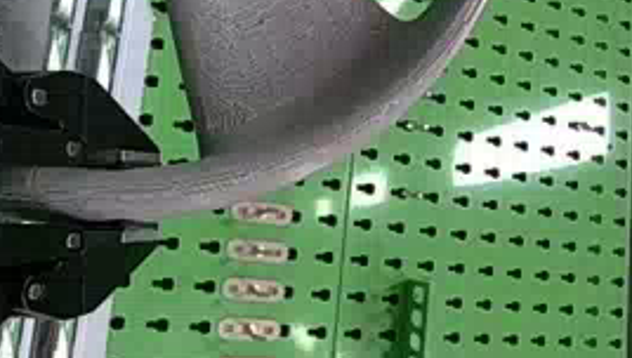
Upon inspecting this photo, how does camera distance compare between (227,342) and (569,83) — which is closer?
(227,342)

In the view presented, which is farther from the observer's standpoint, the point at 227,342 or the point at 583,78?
the point at 583,78

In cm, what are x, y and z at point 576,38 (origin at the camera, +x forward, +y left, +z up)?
(82.8, -44.0, 23.8)

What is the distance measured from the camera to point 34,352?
1.508 feet

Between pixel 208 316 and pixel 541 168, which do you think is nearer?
pixel 208 316

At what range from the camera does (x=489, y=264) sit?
73.8cm

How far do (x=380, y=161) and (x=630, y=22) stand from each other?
54.5 cm

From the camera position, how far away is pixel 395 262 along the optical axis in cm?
72.2

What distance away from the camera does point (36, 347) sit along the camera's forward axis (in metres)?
0.461

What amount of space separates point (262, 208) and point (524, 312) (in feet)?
1.393

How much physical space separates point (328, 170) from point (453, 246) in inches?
8.49

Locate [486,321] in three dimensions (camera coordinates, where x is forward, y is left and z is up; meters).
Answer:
(0.728, -0.253, -0.212)

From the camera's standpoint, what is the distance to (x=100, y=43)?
0.505m

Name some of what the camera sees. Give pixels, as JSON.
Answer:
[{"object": "wheel", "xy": [215, 177]}]

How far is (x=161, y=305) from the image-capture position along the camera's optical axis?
0.635 meters

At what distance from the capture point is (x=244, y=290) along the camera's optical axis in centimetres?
65.6

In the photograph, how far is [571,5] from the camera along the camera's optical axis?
0.828 m

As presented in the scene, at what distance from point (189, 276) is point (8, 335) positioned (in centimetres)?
22.2
